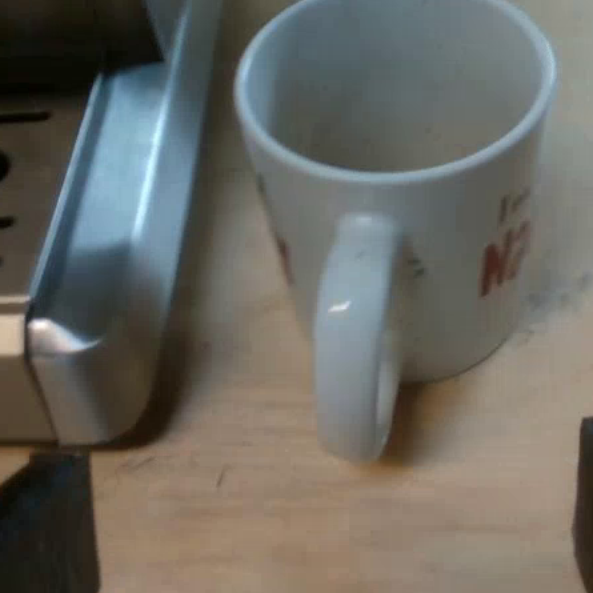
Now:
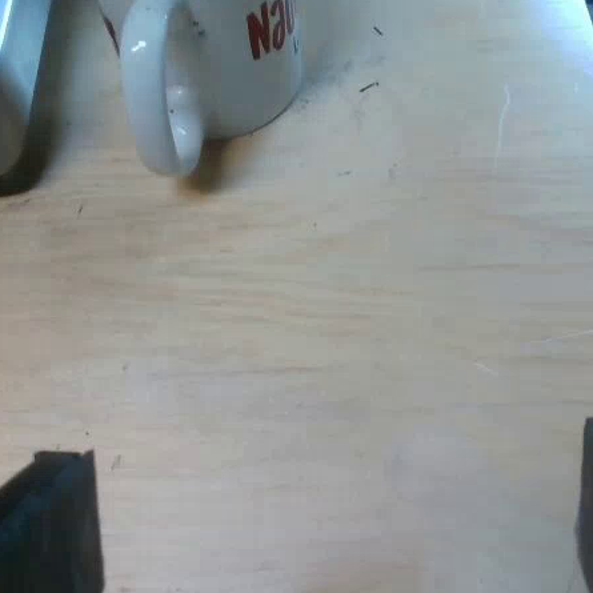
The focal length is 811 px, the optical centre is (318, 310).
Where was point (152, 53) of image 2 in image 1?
[362, 318]
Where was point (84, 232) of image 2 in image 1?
[223, 519]
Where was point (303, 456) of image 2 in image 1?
out of view
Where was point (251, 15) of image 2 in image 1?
[490, 246]
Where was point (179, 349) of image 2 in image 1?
out of view
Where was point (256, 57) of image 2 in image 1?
[484, 294]
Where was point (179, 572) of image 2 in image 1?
out of view
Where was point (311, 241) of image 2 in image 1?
[557, 567]
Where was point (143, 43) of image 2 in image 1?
[348, 302]
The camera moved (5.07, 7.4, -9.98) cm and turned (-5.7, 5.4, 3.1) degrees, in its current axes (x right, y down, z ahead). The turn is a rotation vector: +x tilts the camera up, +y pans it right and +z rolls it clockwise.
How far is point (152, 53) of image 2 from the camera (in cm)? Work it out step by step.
Same point in image 1: (362, 318)
Lens distortion: small
Corrected for the turn = (362, 318) rotated by (5.7, -5.4, -3.1) degrees = (284, 237)
Disparity in y = 237 − 53 = 184 px
Pixels from centre = 237 − 310 = -73 px
Depth = (focal length × move down − pixels from centre × move ahead) ÷ disparity = (811 × 7.4 − (-73) × (-9.98)) ÷ 184 = (6001.4 − 728.54) ÷ 184 = 5272.86 ÷ 184 = 28.7 cm
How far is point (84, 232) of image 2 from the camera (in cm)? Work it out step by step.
Same point in image 1: (223, 519)
Lens distortion: small
Corrected for the turn = (223, 519) rotated by (5.7, -5.4, -3.1) degrees = (157, 444)
Disparity in y = 444 − 232 = 212 px
Pixels from centre = 444 − 310 = 134 px
Depth = (focal length × move down − pixels from centre × move ahead) ÷ disparity = (811 × 7.4 − 134 × (-9.98)) ÷ 212 = (6001.4 − (-1337.32)) ÷ 212 = 7338.72 ÷ 212 = 34.6 cm
